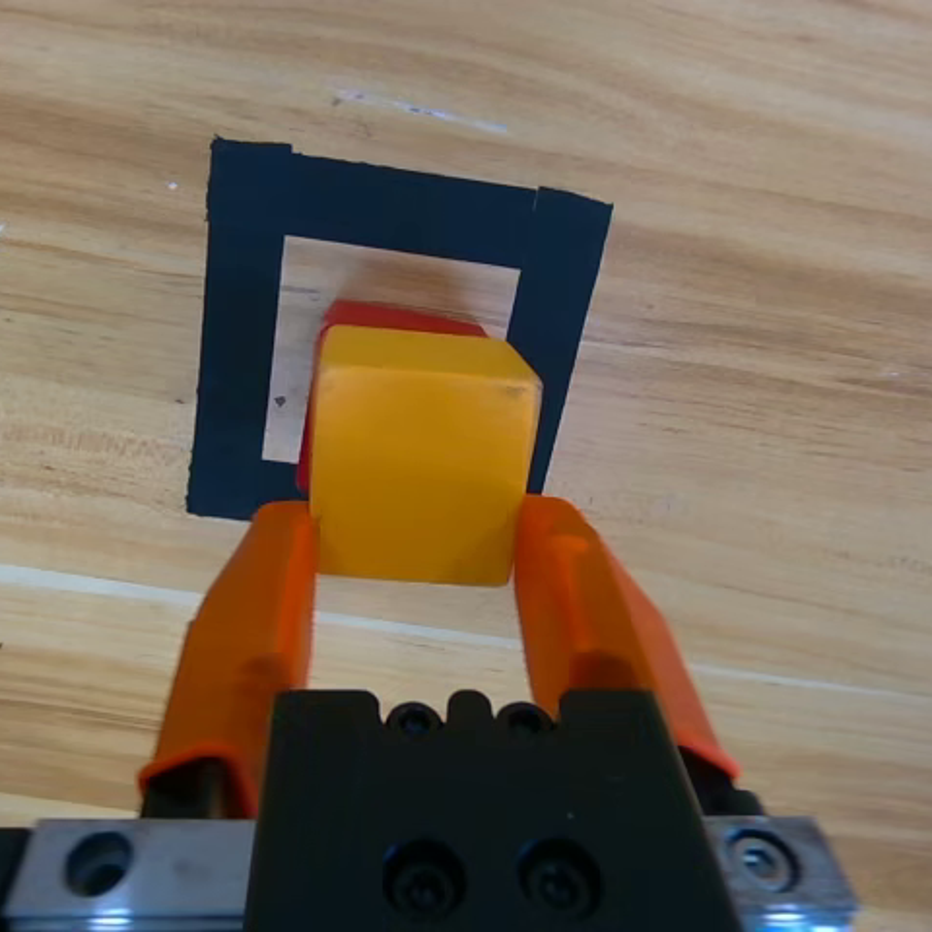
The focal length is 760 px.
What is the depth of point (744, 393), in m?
0.210
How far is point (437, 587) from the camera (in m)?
0.233
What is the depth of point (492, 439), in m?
0.139
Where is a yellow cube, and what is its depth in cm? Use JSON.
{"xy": [424, 416], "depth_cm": 13.8}
